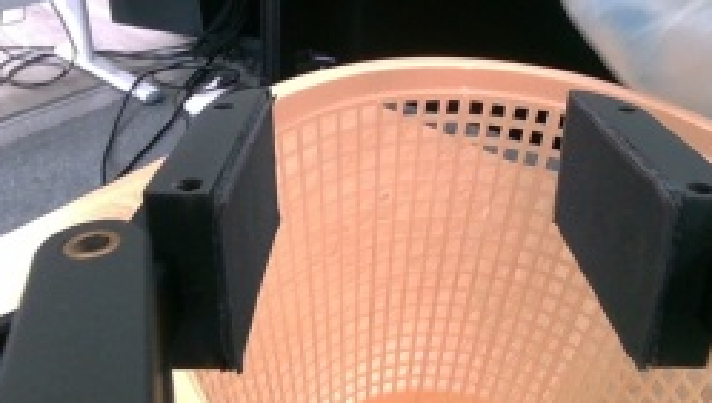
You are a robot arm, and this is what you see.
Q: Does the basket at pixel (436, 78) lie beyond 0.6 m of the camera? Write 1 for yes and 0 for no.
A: 0
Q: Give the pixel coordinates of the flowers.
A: I can't spot any flowers.
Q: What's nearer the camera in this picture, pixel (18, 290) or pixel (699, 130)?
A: Pixel (699, 130) is the nearer one.
